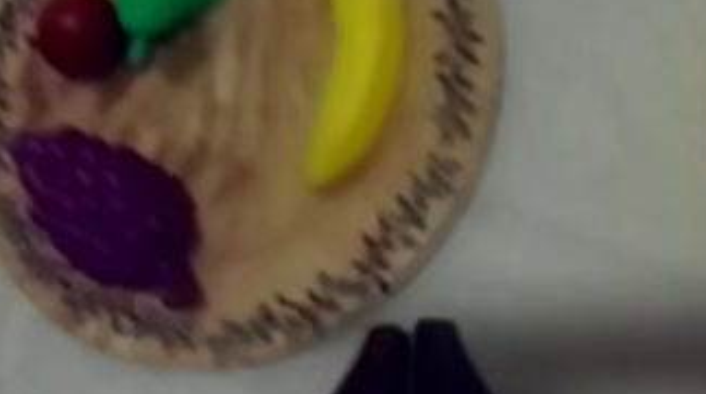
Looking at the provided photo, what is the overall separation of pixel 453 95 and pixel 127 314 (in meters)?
0.193

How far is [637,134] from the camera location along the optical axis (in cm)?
39.4

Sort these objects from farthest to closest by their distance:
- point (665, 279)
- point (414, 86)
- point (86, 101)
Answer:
point (86, 101) > point (414, 86) > point (665, 279)

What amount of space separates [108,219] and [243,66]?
11.3 cm

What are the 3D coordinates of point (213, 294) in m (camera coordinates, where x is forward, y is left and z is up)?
(0.407, 0.068, -0.047)

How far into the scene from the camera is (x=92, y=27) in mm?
430

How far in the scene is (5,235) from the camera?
43.7cm

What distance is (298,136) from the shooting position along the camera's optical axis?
16.65 inches

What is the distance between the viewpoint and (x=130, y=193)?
38.6 centimetres

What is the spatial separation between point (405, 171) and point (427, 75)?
49mm

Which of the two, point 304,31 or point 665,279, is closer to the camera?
point 665,279

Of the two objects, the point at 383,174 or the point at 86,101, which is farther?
the point at 86,101

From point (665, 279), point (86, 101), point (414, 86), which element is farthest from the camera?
point (86, 101)

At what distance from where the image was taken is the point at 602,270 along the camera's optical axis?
38.1 cm

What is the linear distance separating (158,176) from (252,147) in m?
0.052

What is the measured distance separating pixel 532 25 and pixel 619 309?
5.88 inches

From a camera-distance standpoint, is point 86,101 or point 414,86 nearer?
point 414,86

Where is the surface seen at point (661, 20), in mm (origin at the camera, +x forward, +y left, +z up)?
(405, -156, 89)

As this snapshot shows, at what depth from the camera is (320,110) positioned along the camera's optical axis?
15.52 inches

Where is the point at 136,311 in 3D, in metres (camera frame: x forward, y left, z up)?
(0.411, 0.108, -0.057)

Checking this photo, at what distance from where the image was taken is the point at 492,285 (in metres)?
0.389

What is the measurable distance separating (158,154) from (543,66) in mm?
203

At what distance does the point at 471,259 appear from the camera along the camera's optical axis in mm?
394
